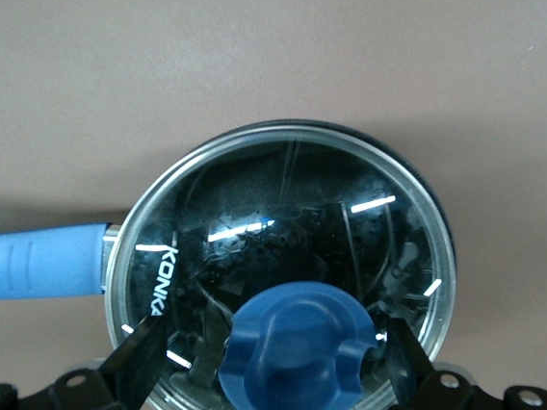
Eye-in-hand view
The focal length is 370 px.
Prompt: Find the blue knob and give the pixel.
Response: (x=299, y=347)

